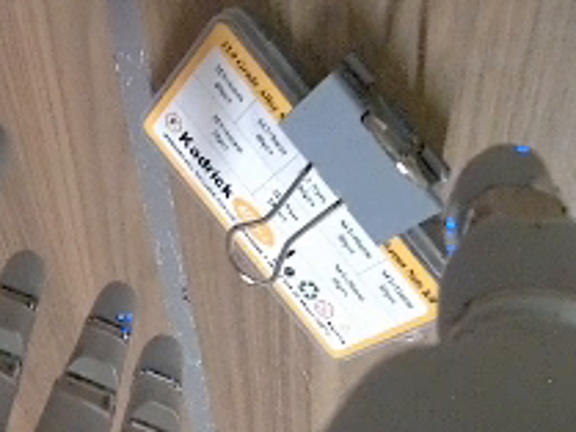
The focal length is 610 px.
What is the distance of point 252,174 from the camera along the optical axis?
0.247m

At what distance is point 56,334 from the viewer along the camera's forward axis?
0.410 meters

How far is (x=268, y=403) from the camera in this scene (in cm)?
33.8

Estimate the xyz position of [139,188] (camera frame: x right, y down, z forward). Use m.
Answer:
(-0.074, -0.014, 0.303)

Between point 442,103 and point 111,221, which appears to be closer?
point 442,103

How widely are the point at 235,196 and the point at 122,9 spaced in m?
0.086

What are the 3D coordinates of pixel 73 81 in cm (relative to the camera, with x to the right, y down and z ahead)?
(-10.2, -6.1, 28.8)

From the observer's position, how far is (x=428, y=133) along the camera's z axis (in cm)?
23.3

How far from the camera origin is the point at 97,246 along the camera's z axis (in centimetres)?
34.0

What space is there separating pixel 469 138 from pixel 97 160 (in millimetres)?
169

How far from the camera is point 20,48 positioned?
0.960ft

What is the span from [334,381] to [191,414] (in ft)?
0.372

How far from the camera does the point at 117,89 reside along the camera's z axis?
0.917ft

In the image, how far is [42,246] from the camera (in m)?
0.365

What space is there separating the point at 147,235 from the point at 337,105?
14.4 cm

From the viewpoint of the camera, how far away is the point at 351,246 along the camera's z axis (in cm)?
24.3

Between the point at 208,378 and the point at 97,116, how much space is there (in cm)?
15.2

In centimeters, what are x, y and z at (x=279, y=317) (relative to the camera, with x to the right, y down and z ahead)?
(-0.5, 4.5, 30.3)

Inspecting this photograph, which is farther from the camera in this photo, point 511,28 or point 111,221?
point 111,221

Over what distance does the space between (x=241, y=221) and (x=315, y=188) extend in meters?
0.038
